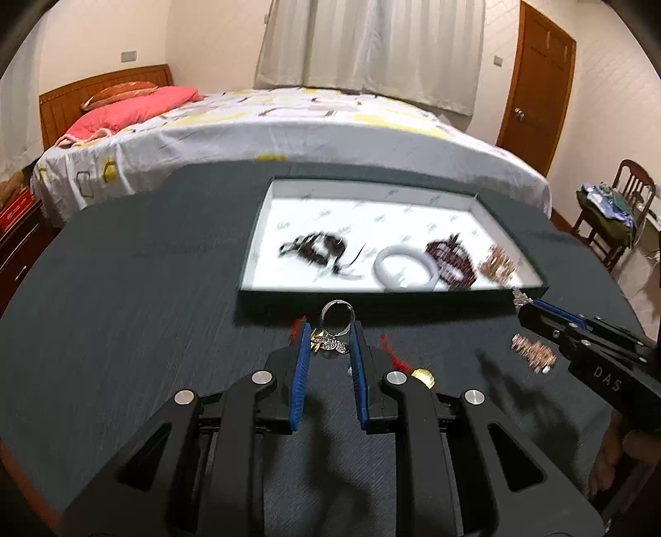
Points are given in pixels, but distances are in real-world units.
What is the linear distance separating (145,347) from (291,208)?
0.808 ft

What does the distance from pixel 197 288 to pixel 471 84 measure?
2.230m

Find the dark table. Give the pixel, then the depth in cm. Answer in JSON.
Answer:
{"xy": [123, 289], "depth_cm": 20.5}

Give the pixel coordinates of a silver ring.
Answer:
(338, 317)

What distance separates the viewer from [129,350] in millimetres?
160

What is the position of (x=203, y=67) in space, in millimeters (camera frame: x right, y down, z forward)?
(-1020, -1610, 1381)

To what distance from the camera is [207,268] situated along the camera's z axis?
241 mm

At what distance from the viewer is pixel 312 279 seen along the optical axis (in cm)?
24.2

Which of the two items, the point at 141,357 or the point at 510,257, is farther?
the point at 510,257

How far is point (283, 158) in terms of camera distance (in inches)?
21.69

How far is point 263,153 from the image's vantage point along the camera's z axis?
547 millimetres

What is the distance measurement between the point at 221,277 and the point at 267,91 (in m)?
1.651

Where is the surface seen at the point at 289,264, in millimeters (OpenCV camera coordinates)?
(-41, -3, 253)

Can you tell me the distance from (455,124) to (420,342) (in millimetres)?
2155

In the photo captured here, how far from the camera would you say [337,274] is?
0.817ft

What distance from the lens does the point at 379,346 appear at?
0.194m

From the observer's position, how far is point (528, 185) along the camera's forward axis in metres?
0.552

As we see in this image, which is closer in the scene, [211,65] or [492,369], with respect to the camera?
[492,369]

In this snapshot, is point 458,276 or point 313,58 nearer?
point 458,276
